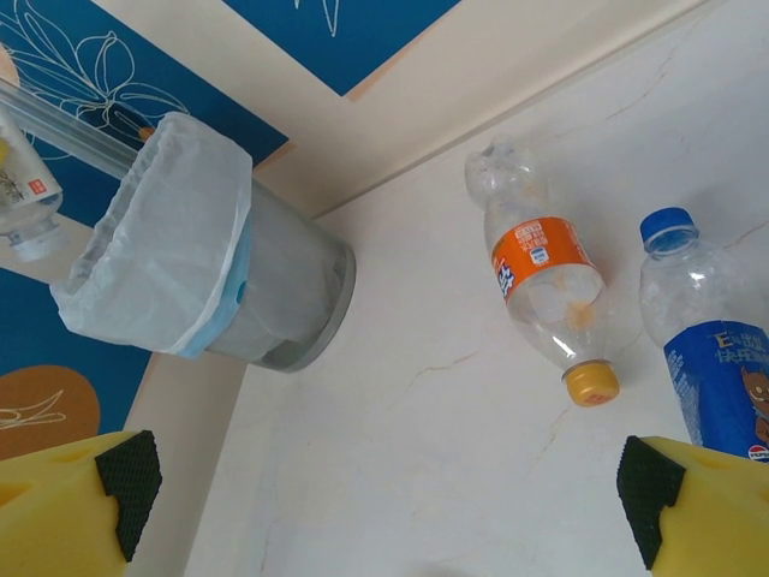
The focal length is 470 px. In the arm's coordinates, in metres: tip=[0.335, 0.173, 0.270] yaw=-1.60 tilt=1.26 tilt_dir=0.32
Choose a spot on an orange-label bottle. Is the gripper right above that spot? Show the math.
Orange-label bottle: at (543, 243)
Spot straight below the gripper: (756, 571)
Error right in the picture ~ -0.035 m
Error up in the picture ~ 0.200 m
Picture right, in the arm's axes = (cos(yaw), sin(yaw)) = (cos(-1.60), sin(-1.60)) = (-0.029, -1.000)
Picture up, in the arm's axes = (-sin(yaw), cos(yaw)) = (1.000, -0.029)
Move = error right * picture right + error up * picture up = -0.035 * (-0.029, -1.000) + 0.200 * (1.000, -0.029) = (0.201, 0.029) m
Goal = tip + move = (0.335, 0.173) + (0.201, 0.029) = (0.536, 0.202) m
Length of the move = sqrt(0.201**2 + 0.029**2) = 0.203 m
Lined up (within 0.02 m)? 0.203 >= 0.02, so no
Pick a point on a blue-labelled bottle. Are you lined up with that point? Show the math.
Blue-labelled bottle: at (701, 303)
Spot straight below the gripper: (756, 571)
Error right in the picture ~ 0.038 m (as if seen from straight overhead; perspective puts the point's pixel left of the landing spot)
Error up in the picture ~ 0.117 m
Picture right, in the arm's axes = (cos(yaw), sin(yaw)) = (cos(-1.60), sin(-1.60)) = (-0.029, -1.000)
Picture up, in the arm's axes = (-sin(yaw), cos(yaw)) = (1.000, -0.029)
Move = error right * picture right + error up * picture up = 0.038 * (-0.029, -1.000) + 0.117 * (1.000, -0.029) = (0.116, -0.041) m
Goal = tip + move = (0.335, 0.173) + (0.116, -0.041) = (0.451, 0.132) m
Length of the move = sqrt(0.116**2 + (-0.041)**2) = 0.123 m
Lined up (within 0.02 m)? 0.123 >= 0.02, so no
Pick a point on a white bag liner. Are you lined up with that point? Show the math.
White bag liner: at (145, 285)
Spot straight below the gripper: (756, 571)
Error right in the picture ~ -0.365 m
Error up in the picture ~ 0.251 m
Picture right, in the arm's axes = (cos(yaw), sin(yaw)) = (cos(-1.60), sin(-1.60)) = (-0.029, -1.000)
Picture up, in the arm's axes = (-sin(yaw), cos(yaw)) = (1.000, -0.029)
Move = error right * picture right + error up * picture up = -0.365 * (-0.029, -1.000) + 0.251 * (1.000, -0.029) = (0.262, 0.358) m
Goal = tip + move = (0.335, 0.173) + (0.262, 0.358) = (0.597, 0.531) m
Length of the move = sqrt(0.262**2 + 0.358**2) = 0.444 m
Lined up (within 0.02 m)? 0.444 >= 0.02, so no
